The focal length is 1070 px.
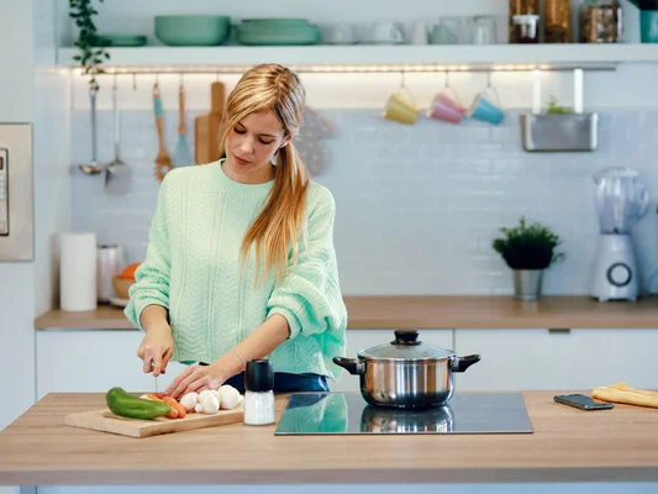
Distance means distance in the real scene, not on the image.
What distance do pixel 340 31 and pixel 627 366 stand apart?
169 centimetres

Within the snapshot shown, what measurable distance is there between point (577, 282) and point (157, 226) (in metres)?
2.43

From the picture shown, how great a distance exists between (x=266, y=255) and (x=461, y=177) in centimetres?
217

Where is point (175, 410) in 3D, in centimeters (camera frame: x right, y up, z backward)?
(-30, -32, -211)

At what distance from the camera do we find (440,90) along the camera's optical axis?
175 inches

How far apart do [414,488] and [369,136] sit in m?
2.53

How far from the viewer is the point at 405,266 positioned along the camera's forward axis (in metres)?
4.50

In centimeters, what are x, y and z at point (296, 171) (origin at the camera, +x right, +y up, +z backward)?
(-8, 18, -256)

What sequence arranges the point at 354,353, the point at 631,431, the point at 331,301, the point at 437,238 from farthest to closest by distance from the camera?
1. the point at 437,238
2. the point at 354,353
3. the point at 331,301
4. the point at 631,431

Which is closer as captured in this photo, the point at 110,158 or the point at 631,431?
the point at 631,431

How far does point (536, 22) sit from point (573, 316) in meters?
1.18

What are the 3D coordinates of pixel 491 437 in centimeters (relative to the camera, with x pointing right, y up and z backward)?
(31, -36, -202)

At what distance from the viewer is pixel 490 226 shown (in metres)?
4.48

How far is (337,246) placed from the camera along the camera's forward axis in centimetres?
451

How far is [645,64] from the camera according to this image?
14.5 ft

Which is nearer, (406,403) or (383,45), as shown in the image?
(406,403)

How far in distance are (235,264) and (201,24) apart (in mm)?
1907

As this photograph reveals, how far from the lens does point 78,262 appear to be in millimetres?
4080

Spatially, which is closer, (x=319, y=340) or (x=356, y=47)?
(x=319, y=340)

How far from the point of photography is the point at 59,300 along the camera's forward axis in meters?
4.21

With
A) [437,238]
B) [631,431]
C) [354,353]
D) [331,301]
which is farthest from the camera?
[437,238]

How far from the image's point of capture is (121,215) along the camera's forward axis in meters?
4.48

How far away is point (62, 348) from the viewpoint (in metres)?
3.85
